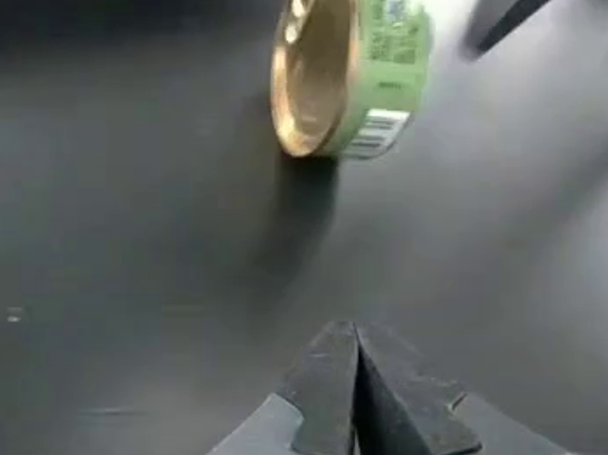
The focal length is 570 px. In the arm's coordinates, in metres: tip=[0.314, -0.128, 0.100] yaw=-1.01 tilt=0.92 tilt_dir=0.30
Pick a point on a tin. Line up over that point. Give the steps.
Tin: pixel (347, 55)
Going straight down, the gripper lands at: (238, 448)
Error right in the image ≈ 0.017 m
Error up in the image ≈ 0.126 m
Image right, in the arm's axes = (cos(yaw), sin(yaw)) = (cos(-1.01), sin(-1.01)) = (0.532, -0.847)
Image up, in the arm's axes = (-sin(yaw), cos(yaw)) = (0.847, 0.532)
Move = error right × image right + error up × image up = 0.017 × (0.532, -0.847) + 0.126 × (0.847, 0.532) = (0.116, 0.053) m
Target = tip + move = (0.314, -0.128) + (0.116, 0.053) = (0.430, -0.075) m
Length of the move = √(0.116² + 0.053²) = 0.128 m
Lined up to begin with (within 0.02 m)? 0.128 ≥ 0.02, so no
